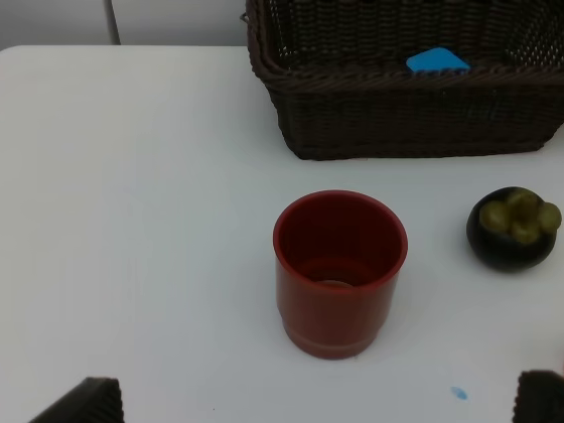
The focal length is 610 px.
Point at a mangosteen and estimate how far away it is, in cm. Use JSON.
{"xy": [514, 228], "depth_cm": 43.0}
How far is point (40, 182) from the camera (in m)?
0.503
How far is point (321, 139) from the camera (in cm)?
50.8
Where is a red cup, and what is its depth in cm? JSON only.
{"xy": [340, 273], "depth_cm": 43.7}
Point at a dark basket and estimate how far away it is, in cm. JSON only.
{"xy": [416, 115], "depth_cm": 49.1}
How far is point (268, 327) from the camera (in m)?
0.424
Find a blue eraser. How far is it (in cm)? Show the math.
Pixel: (436, 60)
Endpoints: (407, 61), (458, 58)
Size in pixels = sqrt((458 - 407)**2 + (61 - 58)**2) = 51 px
Real size ~ 4.8 cm
Depth = focal length * real size / size in pixels = 610 * 4.8 / 51 = 57.4 cm
